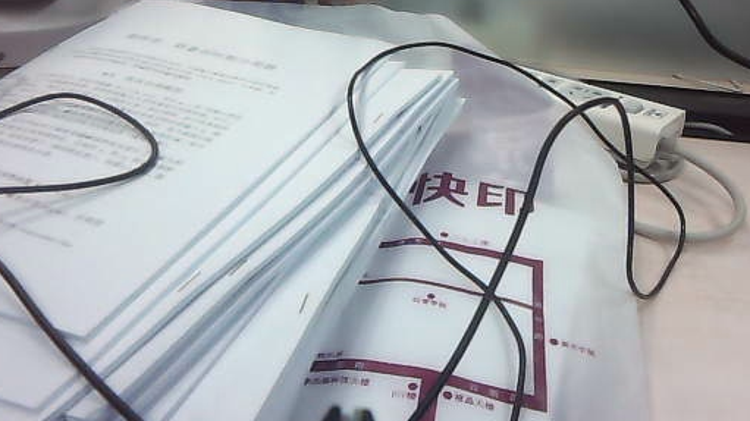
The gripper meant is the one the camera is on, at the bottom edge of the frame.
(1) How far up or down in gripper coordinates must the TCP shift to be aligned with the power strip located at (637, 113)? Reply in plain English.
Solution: The gripper's vertical error to the power strip located at (637, 113), expressed in its own frame, is 13.3 cm down.
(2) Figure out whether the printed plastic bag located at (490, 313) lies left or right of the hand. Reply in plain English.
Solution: In this image, the printed plastic bag located at (490, 313) sits on the gripper's right.
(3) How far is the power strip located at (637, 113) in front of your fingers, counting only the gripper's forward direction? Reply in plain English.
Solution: In the pointing direction, the distance still to close between the jaws and the power strip located at (637, 113) is 38.0 cm.
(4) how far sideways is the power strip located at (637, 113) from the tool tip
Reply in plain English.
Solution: I need to move sideways to line up with the power strip located at (637, 113), and the move is 16.9 cm to the right.
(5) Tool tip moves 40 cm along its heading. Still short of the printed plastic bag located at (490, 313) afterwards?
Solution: Nope
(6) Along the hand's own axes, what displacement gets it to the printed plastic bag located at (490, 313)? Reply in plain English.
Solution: In the gripper's frame, the offset from the fingertips to the printed plastic bag located at (490, 313) is 4.3 cm to the right, 13.5 cm down and 16.9 cm forward.
